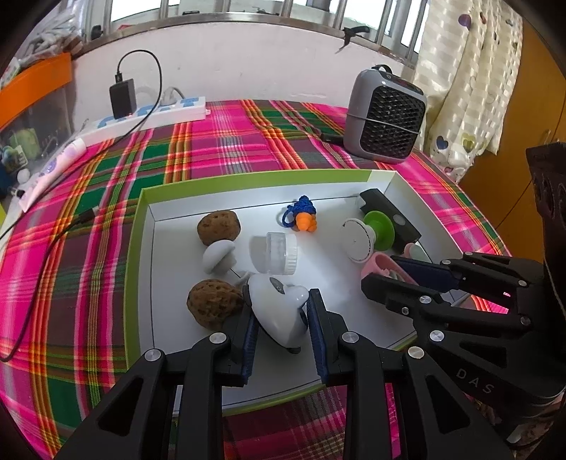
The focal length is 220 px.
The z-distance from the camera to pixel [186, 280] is 13.1 cm.
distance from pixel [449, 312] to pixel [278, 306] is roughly 8.4 cm
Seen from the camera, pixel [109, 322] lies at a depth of 10.2 cm.
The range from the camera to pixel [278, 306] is 9.7 cm.
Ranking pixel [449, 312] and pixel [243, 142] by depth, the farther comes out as pixel [243, 142].
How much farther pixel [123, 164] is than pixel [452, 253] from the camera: 5.7 cm.
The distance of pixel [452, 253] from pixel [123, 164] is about 36.7 cm.
